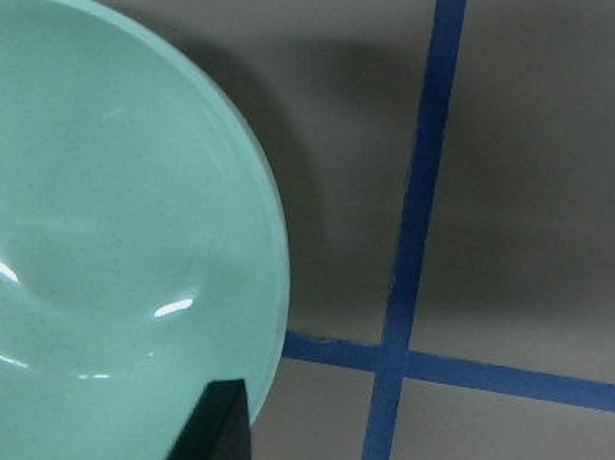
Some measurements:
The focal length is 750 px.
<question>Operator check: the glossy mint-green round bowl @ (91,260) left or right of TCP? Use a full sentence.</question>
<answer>Horizontally, the glossy mint-green round bowl @ (91,260) is offset from the gripper to the left.</answer>
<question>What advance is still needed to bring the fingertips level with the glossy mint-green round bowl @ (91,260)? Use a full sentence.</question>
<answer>In the gripper's forward direction, the gap from the tips to the glossy mint-green round bowl @ (91,260) measures 9 cm.</answer>
